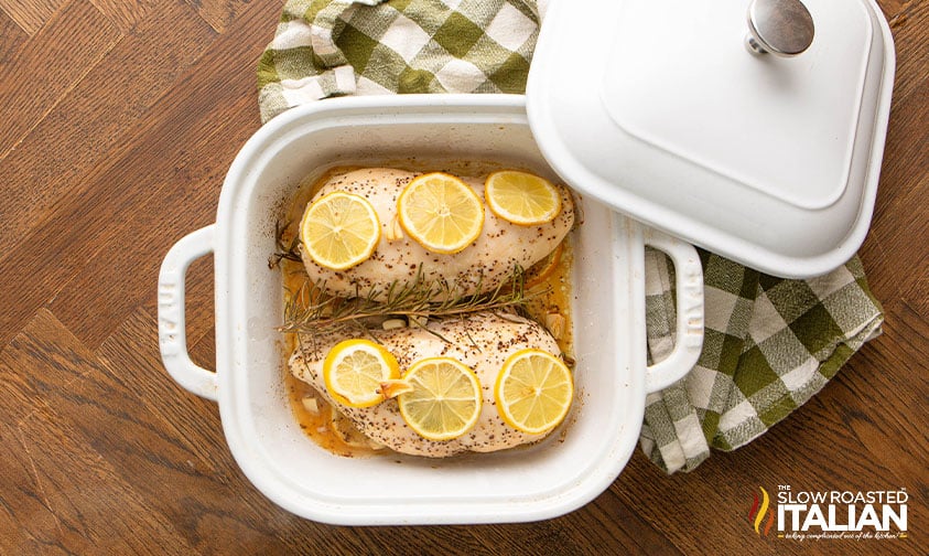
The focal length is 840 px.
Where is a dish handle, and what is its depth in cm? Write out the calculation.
Location: (177, 314)
Edge pixels: (182, 237), (184, 387)
Apparent size = √((184 − 182)² + (387 − 237)²) = 150 px
Real size ≈ 8.6 cm
Depth = focal length × real size / apparent size = 840 × 8.6 / 150 = 48.2 cm
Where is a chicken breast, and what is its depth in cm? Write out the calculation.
Location: (422, 343)
Edge pixels: (296, 376), (559, 352)
Apparent size = √((559 − 296)² + (376 − 352)²) = 264 px
Real size ≈ 16.7 cm
Depth = focal length × real size / apparent size = 840 × 16.7 / 264 = 53.1 cm
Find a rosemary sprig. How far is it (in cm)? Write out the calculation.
Location: (398, 303)
Edge pixels: (285, 314), (546, 292)
Apparent size = √((546 − 285)² + (314 − 292)²) = 262 px
Real size ≈ 16.7 cm
Depth = focal length × real size / apparent size = 840 × 16.7 / 262 = 53.5 cm
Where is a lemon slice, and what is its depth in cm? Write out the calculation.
Location: (441, 212)
Edge pixels: (402, 191), (479, 234)
Apparent size = √((479 − 402)² + (234 − 191)²) = 88 px
Real size ≈ 5.4 cm
Depth = focal length × real size / apparent size = 840 × 5.4 / 88 = 51.5 cm
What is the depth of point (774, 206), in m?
0.465
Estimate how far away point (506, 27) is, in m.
0.554
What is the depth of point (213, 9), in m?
0.591
